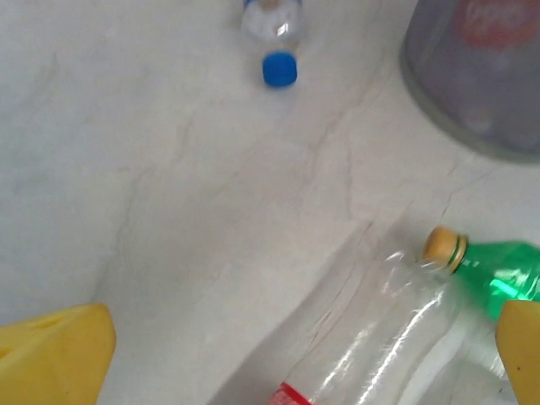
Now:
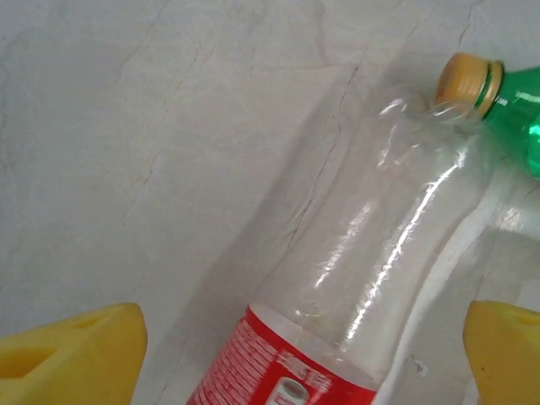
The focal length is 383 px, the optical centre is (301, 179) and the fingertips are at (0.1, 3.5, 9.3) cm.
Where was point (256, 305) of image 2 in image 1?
[292, 380]
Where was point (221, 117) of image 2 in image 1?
[274, 243]
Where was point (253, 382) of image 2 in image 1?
out of view
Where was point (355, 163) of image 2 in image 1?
[365, 292]
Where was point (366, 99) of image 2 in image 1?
[375, 246]
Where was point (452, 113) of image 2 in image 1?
[432, 266]
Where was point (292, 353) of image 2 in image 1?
out of view
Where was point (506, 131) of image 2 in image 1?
[470, 283]
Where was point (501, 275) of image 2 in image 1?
[466, 395]
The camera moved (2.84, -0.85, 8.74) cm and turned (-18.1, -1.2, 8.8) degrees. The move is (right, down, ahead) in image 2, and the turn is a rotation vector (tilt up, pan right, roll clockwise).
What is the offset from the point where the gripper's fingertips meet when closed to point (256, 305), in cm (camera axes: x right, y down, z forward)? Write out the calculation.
Match in image 1: (292, 380)
Lens distortion: small
Without the rotation = (292, 380) rotated by (18.1, 1.2, -8.8) degrees = (320, 243)
Shift in x = 320 − 256 = 64 px
Pixels from centre = 320 − 301 = 19 px
Depth = (focal length × move right − pixels from centre × move ahead) / shift = (383 × 2.84 − 19 × 8.74) / 64 = (1087.72 − 166.06) / 64 = 921.66 / 64 = 14.4 cm
Right of the camera = (x − centre x) × depth / focal length = (256 − 301) × 14.4 / 383 = -1.7 cm
Down from the camera = (y − centre y) × depth / focal length = (305 − 179) × 14.4 / 383 = 4.7 cm
Offset = (right, down, depth) − fingertips = (-1.7, 4.7, 14.4) − (0.1, 3.5, 9.3) = (-1.8, 1.2, 5.1) cm
Would the fingertips close on that exact spot? no
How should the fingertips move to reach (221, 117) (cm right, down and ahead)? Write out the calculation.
Match in image 1: (274, 243)
Lens distortion: small
Without the rotation = (274, 243) rotated by (18.1, 1.2, -8.8) degrees = (283, 124)
Shift in x = 283 − 221 = 62 px
Pixels from centre = 283 − 301 = -18 px
Depth = (focal length × move right − pixels from centre × move ahead) / shift = (383 × 2.84 − (-18) × 8.74) / 62 = (1087.72 − (-157.32)) / 62 = 1245.04 / 62 = 20.1 cm
Right of the camera = (x − centre x) × depth / focal length = (221 − 301) × 20.1 / 383 = -4.2 cm
Down from the camera = (y − centre y) × depth / focal length = (117 − 179) × 20.1 / 383 = -3.3 cm
Offset = (right, down, depth) − fingertips = (-4.2, -3.3, 20.1) − (0.1, 3.5, 9.3) = (-4.3, -6.8, 10.8) cm
Would the fingertips close on that exact spot? no
